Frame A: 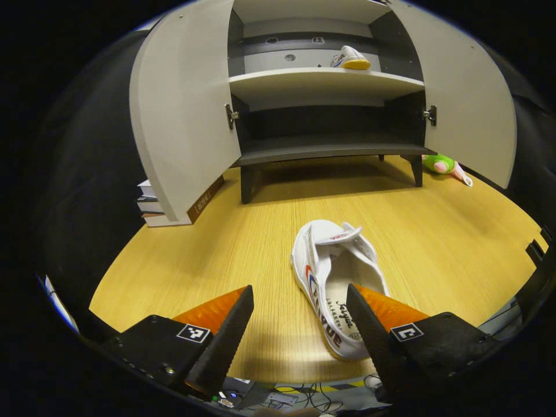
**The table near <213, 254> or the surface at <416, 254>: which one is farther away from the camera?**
the table near <213, 254>

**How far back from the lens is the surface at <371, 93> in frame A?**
35.6 centimeters

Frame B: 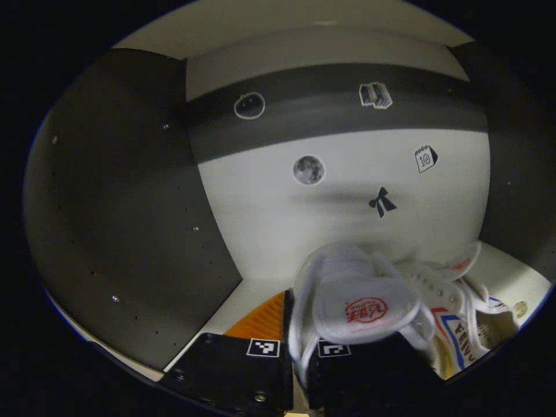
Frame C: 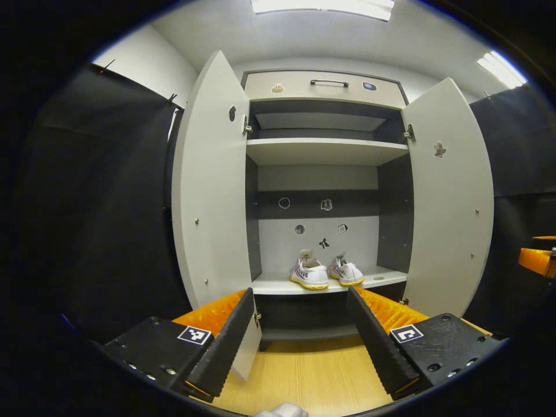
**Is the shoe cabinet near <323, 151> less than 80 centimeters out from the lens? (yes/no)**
yes

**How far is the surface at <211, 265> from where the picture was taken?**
24.9 centimeters

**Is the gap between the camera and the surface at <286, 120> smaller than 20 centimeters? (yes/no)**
no

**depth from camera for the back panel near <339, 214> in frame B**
22.9 centimeters

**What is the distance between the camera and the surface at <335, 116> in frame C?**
53.5 centimeters

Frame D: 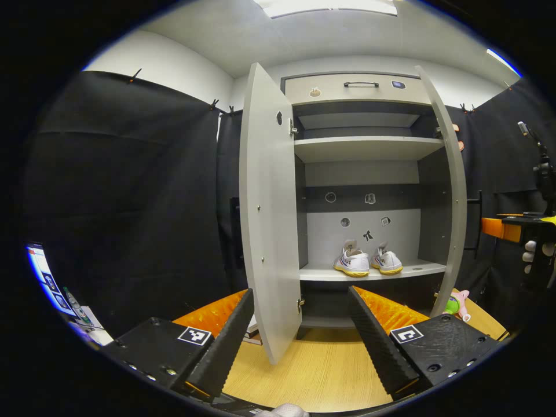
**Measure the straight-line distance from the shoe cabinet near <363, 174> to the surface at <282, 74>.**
153.0 centimeters

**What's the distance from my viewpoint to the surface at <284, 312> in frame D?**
35.6 centimeters

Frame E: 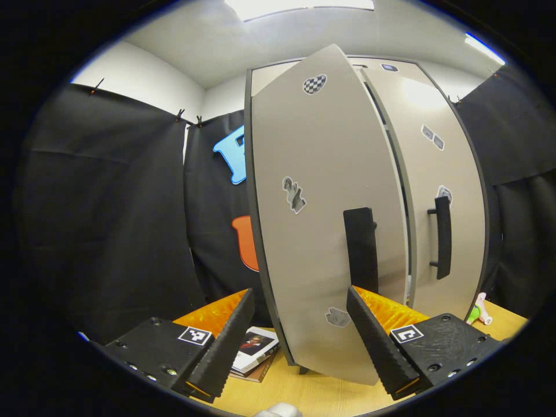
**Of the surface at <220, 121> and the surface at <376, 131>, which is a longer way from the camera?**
the surface at <220, 121>

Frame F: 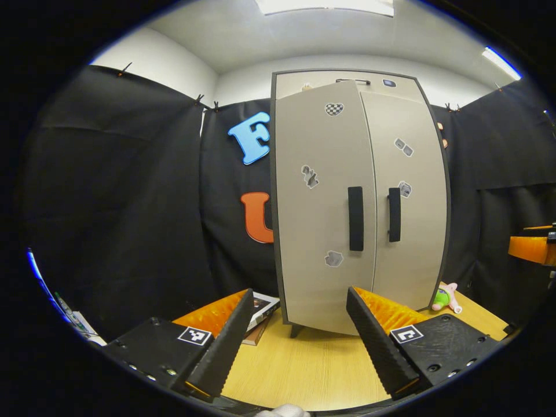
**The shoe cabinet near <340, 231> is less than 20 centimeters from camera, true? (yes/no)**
no

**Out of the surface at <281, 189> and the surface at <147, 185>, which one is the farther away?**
the surface at <147, 185>

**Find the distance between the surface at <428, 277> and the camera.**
35.9 centimeters

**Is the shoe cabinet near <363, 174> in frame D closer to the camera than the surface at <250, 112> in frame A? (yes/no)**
no

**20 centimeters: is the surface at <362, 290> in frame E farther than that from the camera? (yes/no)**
no

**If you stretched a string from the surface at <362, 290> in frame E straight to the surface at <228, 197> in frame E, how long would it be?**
81.4 centimeters

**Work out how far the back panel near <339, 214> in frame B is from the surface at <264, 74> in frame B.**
23.3 centimeters

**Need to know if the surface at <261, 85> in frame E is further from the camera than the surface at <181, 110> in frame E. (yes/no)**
no

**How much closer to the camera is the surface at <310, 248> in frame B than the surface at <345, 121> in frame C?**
31.4 centimeters

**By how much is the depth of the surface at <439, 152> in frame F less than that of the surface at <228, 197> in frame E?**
53.2 centimeters

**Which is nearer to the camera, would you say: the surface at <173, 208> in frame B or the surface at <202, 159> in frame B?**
the surface at <173, 208> in frame B

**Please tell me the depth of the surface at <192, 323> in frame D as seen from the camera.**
8.4 centimeters

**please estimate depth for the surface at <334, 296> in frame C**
63.4 centimeters

